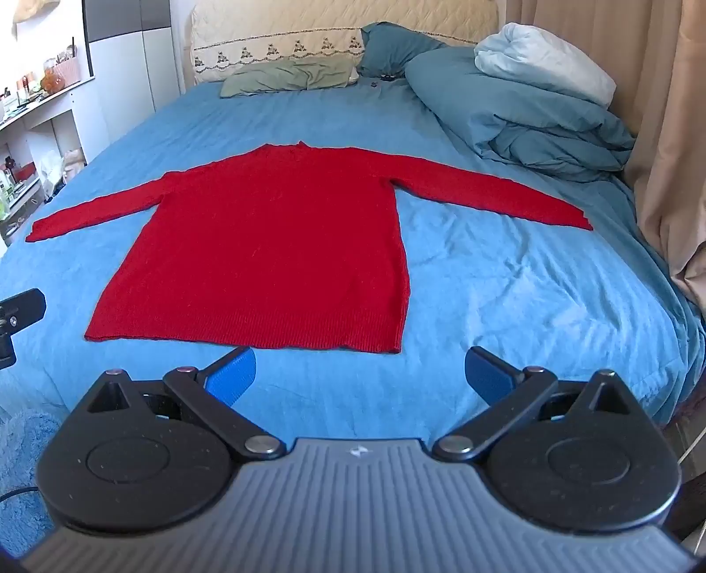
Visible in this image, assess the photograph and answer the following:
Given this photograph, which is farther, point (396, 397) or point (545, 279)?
point (545, 279)

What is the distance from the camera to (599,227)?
564 mm

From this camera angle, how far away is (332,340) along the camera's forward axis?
1.162ft

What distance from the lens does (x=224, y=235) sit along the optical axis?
50.4 centimetres

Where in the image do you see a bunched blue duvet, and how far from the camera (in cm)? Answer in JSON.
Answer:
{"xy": [530, 110], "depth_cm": 65.9}

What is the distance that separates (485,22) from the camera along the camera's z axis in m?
1.369

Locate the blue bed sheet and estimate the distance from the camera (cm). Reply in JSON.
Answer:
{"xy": [508, 282], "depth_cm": 44.0}

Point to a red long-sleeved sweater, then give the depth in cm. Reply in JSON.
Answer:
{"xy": [274, 247], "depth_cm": 47.7}

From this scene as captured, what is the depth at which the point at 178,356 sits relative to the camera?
330 millimetres

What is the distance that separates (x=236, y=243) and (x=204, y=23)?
1.766 m

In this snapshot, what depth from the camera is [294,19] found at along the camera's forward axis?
1.327 m

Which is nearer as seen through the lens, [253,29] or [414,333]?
[414,333]

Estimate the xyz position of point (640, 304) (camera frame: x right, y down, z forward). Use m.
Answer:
(0.460, 0.029, 0.398)

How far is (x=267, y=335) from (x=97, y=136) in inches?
55.43

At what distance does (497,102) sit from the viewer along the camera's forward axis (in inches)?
27.00

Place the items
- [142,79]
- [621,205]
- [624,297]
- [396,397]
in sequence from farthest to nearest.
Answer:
[142,79] → [621,205] → [624,297] → [396,397]

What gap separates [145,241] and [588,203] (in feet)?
3.057

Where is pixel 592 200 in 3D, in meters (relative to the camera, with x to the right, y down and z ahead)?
(0.573, -0.214, 0.647)

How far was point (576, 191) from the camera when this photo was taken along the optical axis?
689mm

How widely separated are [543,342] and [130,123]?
190.9 cm
